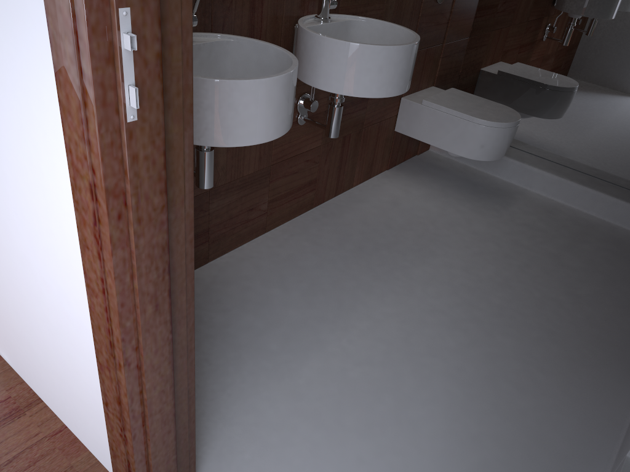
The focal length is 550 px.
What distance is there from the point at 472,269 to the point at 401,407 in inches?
33.2

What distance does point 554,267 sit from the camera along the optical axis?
2.35 m

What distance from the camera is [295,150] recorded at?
2.21 metres

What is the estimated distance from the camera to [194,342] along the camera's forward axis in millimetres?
1068

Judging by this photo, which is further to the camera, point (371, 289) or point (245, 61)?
point (371, 289)

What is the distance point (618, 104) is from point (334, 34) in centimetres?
160

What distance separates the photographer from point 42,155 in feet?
3.00

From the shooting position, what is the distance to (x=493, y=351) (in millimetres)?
1859

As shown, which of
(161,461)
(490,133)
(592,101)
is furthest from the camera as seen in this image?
(592,101)

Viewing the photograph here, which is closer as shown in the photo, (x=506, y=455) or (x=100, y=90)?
(x=100, y=90)

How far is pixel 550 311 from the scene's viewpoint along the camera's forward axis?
2.08 metres

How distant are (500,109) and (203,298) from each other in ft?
5.64

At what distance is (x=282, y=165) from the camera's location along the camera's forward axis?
2.18 metres

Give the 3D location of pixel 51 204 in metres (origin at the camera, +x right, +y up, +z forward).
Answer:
(-0.47, 0.05, 0.97)

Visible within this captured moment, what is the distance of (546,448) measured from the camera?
5.08ft

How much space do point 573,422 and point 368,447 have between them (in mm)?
652

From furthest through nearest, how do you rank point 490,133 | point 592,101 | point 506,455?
point 592,101 > point 490,133 > point 506,455

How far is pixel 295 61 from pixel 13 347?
1.08 metres

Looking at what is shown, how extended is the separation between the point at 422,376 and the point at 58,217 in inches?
47.2

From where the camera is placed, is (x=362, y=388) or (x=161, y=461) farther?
(x=362, y=388)

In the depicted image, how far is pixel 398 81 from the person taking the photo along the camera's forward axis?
178 centimetres

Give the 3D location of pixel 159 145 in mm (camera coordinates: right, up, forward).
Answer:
(-213, 123, 748)

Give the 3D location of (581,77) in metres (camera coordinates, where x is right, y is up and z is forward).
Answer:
(1.34, 0.80, 2.74)
